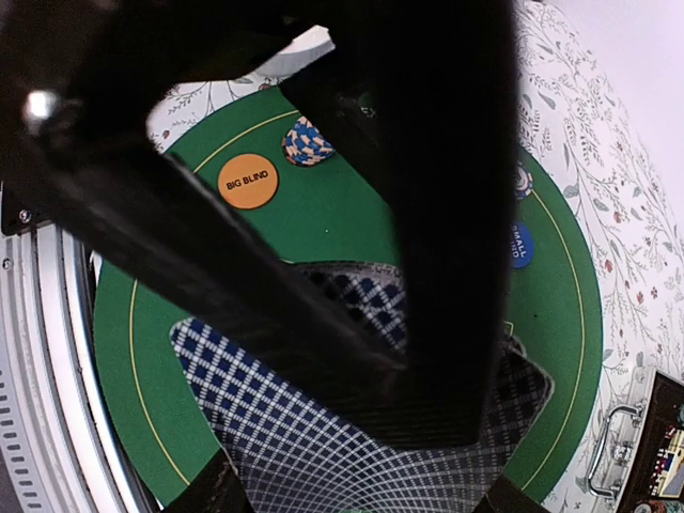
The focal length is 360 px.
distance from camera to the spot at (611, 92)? 44.1 cm
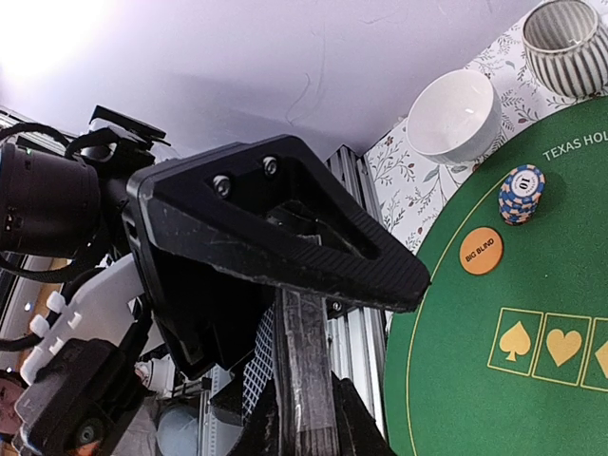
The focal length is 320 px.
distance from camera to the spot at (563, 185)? 23.5 cm
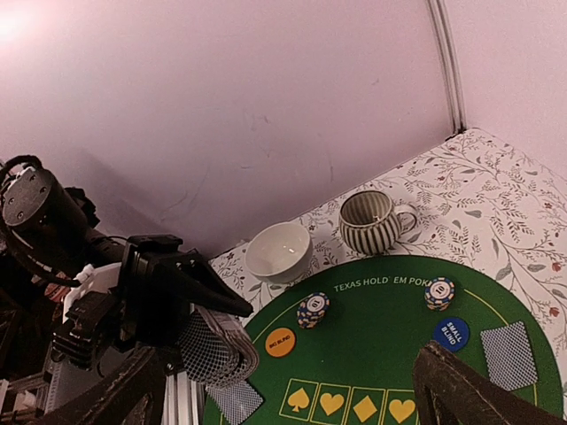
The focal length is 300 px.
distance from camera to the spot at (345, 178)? 69.0 cm
